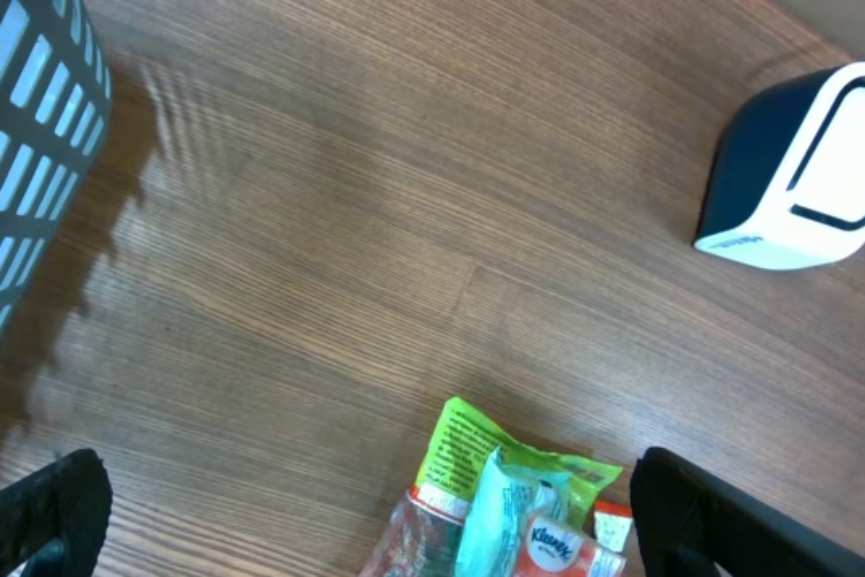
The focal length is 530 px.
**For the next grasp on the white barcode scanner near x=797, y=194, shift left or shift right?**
right

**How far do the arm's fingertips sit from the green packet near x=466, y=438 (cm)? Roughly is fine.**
26 centimetres

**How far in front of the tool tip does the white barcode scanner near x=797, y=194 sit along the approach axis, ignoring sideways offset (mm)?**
251 millimetres

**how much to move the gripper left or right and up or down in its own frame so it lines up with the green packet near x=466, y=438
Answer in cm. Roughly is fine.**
right 6 centimetres, down 16 centimetres

